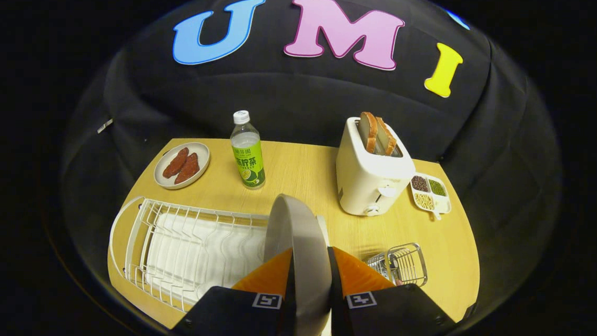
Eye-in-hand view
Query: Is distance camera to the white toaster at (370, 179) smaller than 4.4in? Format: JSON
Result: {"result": false}
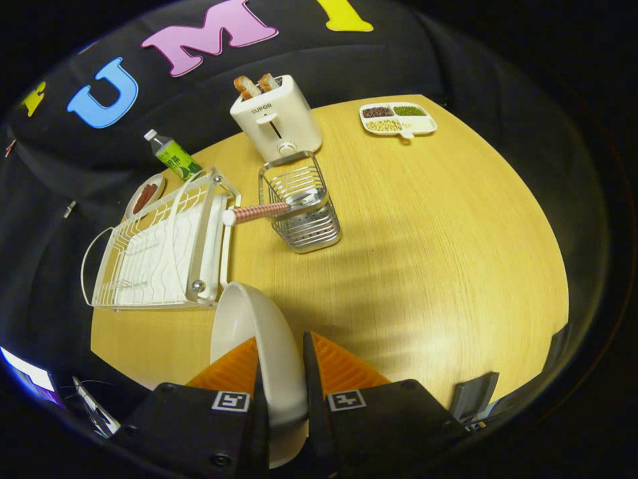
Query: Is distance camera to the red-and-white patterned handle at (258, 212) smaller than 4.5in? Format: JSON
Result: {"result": false}
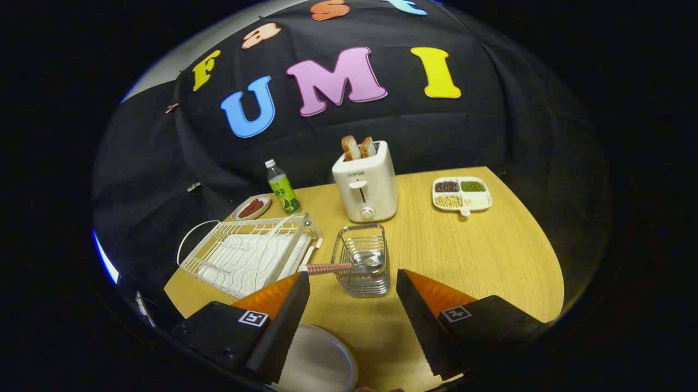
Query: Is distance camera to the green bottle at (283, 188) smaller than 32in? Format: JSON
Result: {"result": true}
